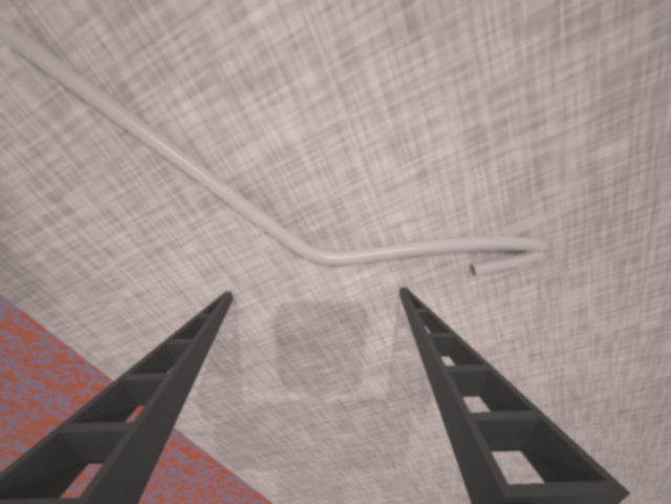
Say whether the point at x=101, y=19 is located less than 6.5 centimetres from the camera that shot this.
no
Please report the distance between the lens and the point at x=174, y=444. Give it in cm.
Estimated at 142.0 centimetres.
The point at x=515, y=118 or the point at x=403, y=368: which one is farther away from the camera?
The point at x=403, y=368.
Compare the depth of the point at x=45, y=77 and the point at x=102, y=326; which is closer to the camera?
Closer: the point at x=45, y=77
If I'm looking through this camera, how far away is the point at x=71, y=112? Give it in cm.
Estimated at 10.8 centimetres.
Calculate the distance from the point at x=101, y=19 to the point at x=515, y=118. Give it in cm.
It comes to 16.6 centimetres.
